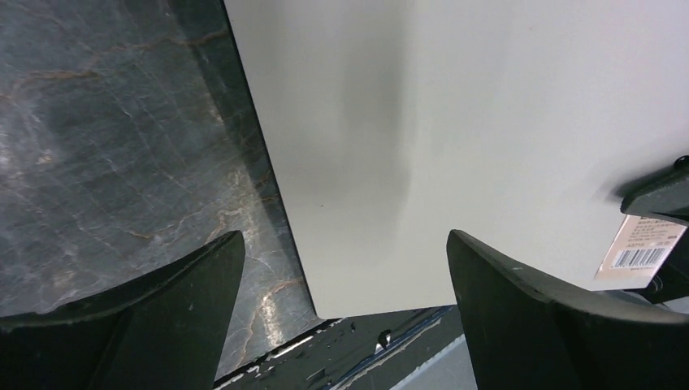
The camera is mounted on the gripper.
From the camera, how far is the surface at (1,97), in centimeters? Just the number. 13.3
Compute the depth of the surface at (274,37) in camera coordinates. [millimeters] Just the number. 136
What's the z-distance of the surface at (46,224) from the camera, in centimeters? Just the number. 15.2
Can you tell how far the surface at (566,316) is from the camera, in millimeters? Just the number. 69
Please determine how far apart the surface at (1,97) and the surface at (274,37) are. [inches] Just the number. 4.2
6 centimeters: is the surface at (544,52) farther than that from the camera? Yes.
